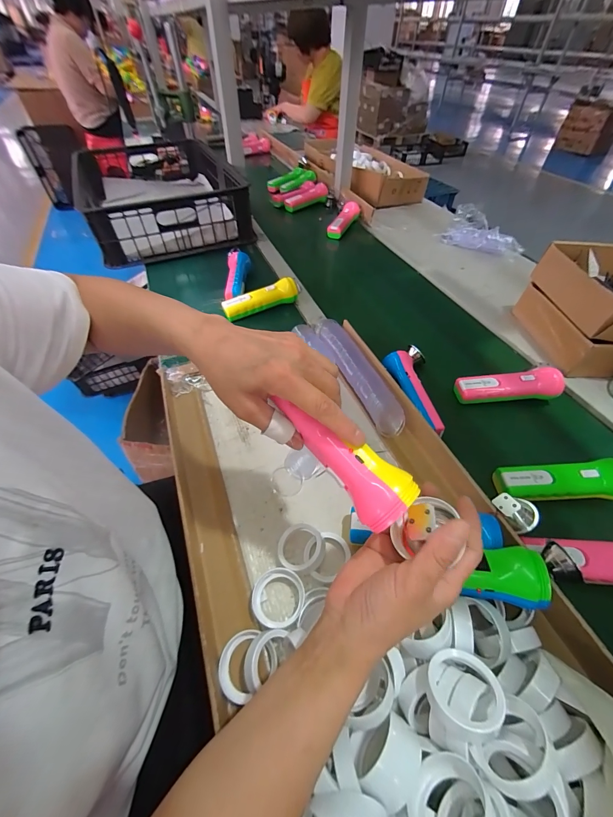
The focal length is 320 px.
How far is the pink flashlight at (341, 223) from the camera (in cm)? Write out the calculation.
Edges: (356, 202), (330, 239)
Actual size ≈ 13.6 cm
Apparent size = √((356 - 330)² + (239 - 202)²) = 45 px
Distance from the camera = focal length · actual size / apparent size = 320 · 13.6 / 45 = 96.7 cm
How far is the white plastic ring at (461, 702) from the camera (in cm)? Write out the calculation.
Edges: (466, 652), (466, 743)
Actual size ≈ 7.0 cm
Apparent size = 743 - 652 = 91 px
Distance from the camera = focal length · actual size / apparent size = 320 · 7.0 / 91 = 24.6 cm
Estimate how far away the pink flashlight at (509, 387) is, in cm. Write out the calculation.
Edges: (453, 387), (565, 381)
Actual size ≈ 18.5 cm
Apparent size = √((565 - 453)² + (387 - 381)²) = 112 px
Distance from the camera = focal length · actual size / apparent size = 320 · 18.5 / 112 = 52.9 cm
